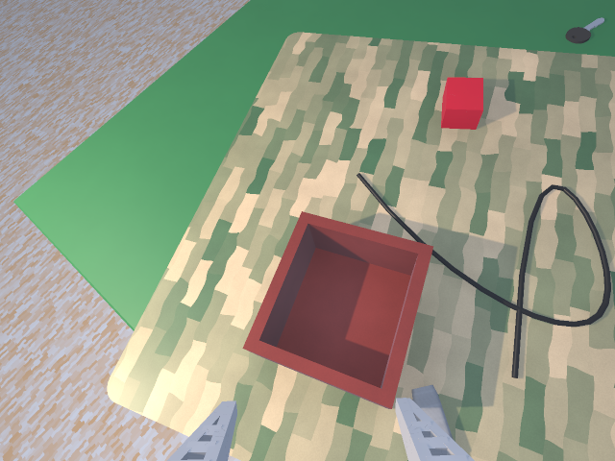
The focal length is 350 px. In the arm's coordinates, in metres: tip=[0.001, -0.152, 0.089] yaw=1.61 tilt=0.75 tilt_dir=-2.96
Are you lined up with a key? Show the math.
Key: at (582, 33)
Where the gripper would land if lowered vertically: (341, 406)
Error right in the image ≈ 0.256 m
Error up in the image ≈ 0.323 m
Image right, in the arm's axes = (cos(yaw), sin(yaw)) = (cos(1.61), sin(1.61)) = (-0.039, 0.999)
Image up, in the arm's axes = (-sin(yaw), cos(yaw)) = (-0.999, -0.039)
Move = error right · image right + error up · image up = 0.256 · (-0.039, 0.999) + 0.323 · (-0.999, -0.039) = (-0.333, 0.243) m
Target = tip + move = (0.001, -0.152) + (-0.333, 0.243) = (-0.332, 0.091) m
Distance to move = √((-0.333)² + 0.243²) = 0.412 m
Lined up (within 0.02 m)? 0.412 ≥ 0.02, so no
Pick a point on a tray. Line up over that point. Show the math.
Tray: at (343, 306)
Where the gripper would land if lowered vertically: (341, 406)
Error right in the image ≈ 0.006 m
Error up in the image ≈ 0.066 m
Image right, in the arm's axes = (cos(yaw), sin(yaw)) = (cos(1.61), sin(1.61)) = (-0.039, 0.999)
Image up, in the arm's axes = (-sin(yaw), cos(yaw)) = (-0.999, -0.039)
Move = error right · image right + error up · image up = 0.006 · (-0.039, 0.999) + 0.066 · (-0.999, -0.039) = (-0.066, 0.003) m
Target = tip + move = (0.001, -0.152) + (-0.066, 0.003) = (-0.065, -0.149) m
Distance to move = √((-0.066)² + 0.003²) = 0.066 m
Lined up to begin with (within 0.02 m)? 0.066 ≥ 0.02, so no
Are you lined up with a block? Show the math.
Block: at (462, 103)
Where the gripper would land if lowered vertically: (341, 406)
Error right in the image ≈ 0.119 m
Error up in the image ≈ 0.231 m
Image right, in the arm's axes = (cos(yaw), sin(yaw)) = (cos(1.61), sin(1.61)) = (-0.039, 0.999)
Image up, in the arm's axes = (-sin(yaw), cos(yaw)) = (-0.999, -0.039)
Move = error right · image right + error up · image up = 0.119 · (-0.039, 0.999) + 0.231 · (-0.999, -0.039) = (-0.235, 0.110) m
Target = tip + move = (0.001, -0.152) + (-0.235, 0.110) = (-0.234, -0.042) m
Distance to move = √((-0.235)² + 0.110²) = 0.259 m
Lined up (within 0.02 m)? 0.259 ≥ 0.02, so no
